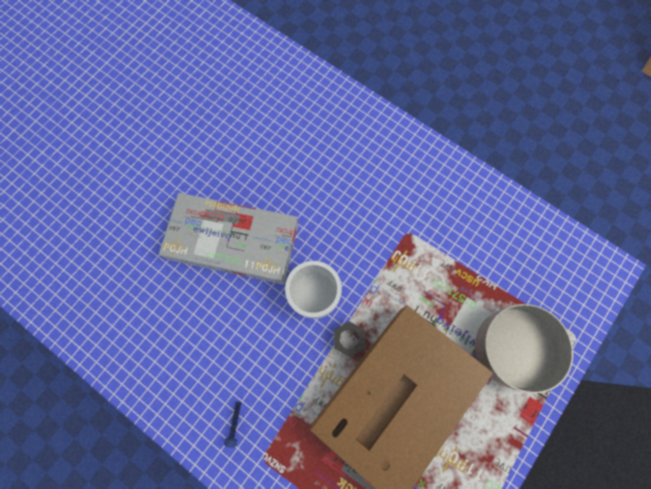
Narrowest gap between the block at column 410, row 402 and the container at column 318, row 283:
6.5 cm
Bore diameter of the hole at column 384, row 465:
1.0 cm
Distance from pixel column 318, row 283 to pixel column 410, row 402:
18.4 cm
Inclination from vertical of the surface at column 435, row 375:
90 degrees
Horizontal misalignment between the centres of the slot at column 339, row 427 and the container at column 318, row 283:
15.9 cm
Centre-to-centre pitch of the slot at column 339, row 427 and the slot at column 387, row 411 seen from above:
5.6 cm
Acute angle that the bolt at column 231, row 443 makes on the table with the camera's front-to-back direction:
11 degrees
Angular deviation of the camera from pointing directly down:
14 degrees
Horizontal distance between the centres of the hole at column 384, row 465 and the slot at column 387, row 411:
5.5 cm
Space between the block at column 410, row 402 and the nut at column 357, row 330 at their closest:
0.6 cm
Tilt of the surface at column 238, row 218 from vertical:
90 degrees
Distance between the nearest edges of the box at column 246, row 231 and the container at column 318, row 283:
0.9 cm
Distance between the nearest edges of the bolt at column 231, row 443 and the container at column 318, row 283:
12.9 cm
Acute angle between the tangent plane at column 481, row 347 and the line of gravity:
2 degrees
